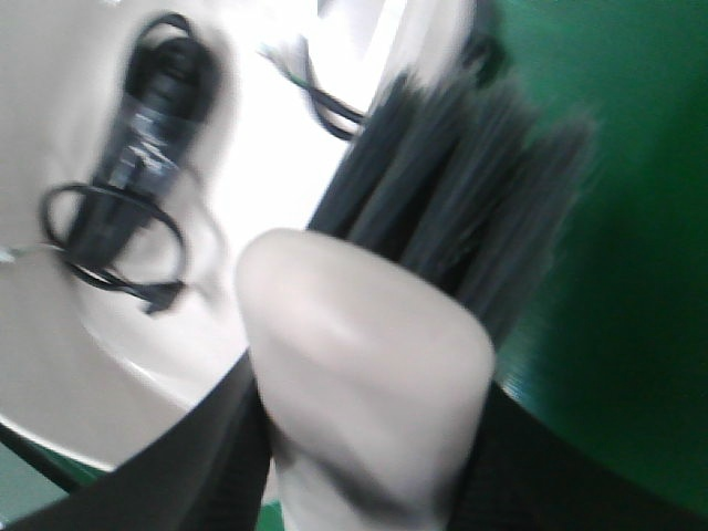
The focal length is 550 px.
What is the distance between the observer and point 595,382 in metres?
0.212

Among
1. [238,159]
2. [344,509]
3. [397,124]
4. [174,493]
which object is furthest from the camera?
[238,159]

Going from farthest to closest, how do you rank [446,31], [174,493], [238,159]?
[238,159] > [446,31] > [174,493]

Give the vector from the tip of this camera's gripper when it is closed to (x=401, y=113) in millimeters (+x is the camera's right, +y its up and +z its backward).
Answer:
(11, 62, -9)

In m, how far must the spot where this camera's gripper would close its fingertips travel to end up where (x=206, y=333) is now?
0.145

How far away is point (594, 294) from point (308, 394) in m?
0.151

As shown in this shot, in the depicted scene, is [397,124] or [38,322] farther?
[38,322]

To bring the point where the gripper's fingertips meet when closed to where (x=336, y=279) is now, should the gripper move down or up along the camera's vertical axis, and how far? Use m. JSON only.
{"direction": "up", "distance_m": 0.025}

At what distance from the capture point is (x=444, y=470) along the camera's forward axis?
0.326 feet

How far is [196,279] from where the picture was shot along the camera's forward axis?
0.801 feet

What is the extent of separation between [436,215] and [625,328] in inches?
5.03

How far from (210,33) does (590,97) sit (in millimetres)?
139

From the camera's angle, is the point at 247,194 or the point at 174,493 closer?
the point at 174,493

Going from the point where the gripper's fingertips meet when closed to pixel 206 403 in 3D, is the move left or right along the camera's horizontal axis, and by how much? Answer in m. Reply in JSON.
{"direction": "left", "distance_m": 0.024}

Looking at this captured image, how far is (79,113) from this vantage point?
24.3 centimetres

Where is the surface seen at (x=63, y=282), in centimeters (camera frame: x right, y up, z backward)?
(-13.3, -1.6, -25.3)

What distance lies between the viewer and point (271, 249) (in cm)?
9.0

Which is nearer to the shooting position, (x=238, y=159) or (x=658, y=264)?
(x=658, y=264)

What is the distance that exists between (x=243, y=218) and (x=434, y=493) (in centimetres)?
15.7

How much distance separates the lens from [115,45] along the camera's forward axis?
0.229 metres

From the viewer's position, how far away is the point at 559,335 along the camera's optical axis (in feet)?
0.696

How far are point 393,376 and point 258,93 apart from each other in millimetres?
165

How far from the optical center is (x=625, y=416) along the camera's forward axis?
0.212 metres

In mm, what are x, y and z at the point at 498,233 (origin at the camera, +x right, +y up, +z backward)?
(30, 3, -115)

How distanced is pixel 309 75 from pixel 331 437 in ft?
0.507

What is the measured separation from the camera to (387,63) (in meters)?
0.202

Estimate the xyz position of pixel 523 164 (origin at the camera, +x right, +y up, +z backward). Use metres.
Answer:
(0.037, 0.018, -0.120)
